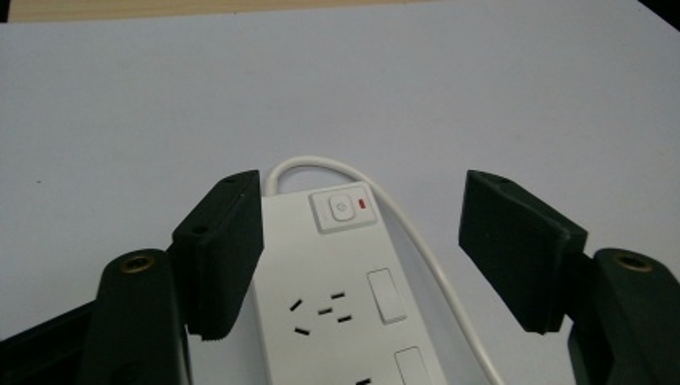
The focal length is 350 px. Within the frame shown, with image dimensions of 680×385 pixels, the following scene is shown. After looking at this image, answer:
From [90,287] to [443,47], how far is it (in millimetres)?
373

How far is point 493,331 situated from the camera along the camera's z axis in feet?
0.713

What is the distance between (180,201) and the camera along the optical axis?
0.755ft

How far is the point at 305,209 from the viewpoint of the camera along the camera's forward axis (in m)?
0.214

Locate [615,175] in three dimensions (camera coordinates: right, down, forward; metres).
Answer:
(0.247, -0.014, 0.307)

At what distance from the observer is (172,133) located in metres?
0.257

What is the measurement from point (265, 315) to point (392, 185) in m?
0.135

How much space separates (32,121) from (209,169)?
13.0cm

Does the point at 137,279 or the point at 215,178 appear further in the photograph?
the point at 215,178

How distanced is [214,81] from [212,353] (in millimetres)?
213

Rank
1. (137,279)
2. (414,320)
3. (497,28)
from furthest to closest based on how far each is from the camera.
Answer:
(497,28) > (414,320) > (137,279)

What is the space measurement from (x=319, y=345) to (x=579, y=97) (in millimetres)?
368

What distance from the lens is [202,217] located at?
0.080 metres

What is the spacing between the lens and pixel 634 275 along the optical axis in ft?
0.216

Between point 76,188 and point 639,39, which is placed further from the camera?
point 639,39

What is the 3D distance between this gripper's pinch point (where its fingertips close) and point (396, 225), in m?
0.138

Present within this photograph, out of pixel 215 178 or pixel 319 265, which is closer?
pixel 319 265

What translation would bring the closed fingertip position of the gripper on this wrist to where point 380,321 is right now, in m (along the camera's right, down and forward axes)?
(0.012, 0.062, 0.072)

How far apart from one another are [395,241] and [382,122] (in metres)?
0.110

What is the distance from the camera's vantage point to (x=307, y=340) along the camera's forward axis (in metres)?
0.174

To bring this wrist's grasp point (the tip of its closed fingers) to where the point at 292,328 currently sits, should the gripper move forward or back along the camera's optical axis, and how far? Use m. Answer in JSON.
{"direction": "forward", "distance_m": 0.064}

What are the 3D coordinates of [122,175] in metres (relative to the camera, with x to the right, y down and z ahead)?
(-0.146, -0.011, 0.233)

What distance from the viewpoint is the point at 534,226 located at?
0.079 meters

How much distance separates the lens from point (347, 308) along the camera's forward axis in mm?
185

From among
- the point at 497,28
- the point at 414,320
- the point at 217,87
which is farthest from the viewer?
the point at 497,28

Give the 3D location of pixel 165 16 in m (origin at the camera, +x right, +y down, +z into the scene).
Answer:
(-0.166, -0.169, 0.332)

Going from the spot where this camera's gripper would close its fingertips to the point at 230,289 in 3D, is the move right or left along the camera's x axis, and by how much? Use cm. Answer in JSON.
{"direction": "left", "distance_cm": 3.5}
